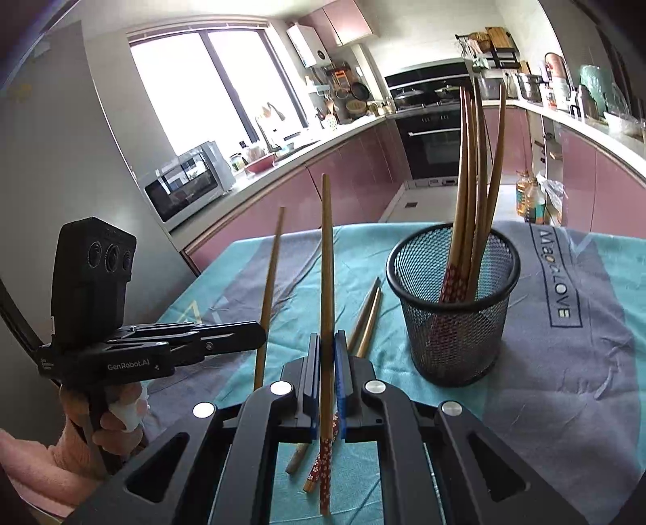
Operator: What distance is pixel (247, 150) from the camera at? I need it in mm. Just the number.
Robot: 1378
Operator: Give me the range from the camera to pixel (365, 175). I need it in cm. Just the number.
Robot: 161.6
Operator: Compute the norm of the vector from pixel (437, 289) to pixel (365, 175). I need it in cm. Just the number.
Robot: 162.1
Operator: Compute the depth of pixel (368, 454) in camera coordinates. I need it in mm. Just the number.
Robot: 146
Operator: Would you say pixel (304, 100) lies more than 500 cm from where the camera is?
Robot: no
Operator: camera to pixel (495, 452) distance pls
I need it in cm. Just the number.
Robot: 3.9
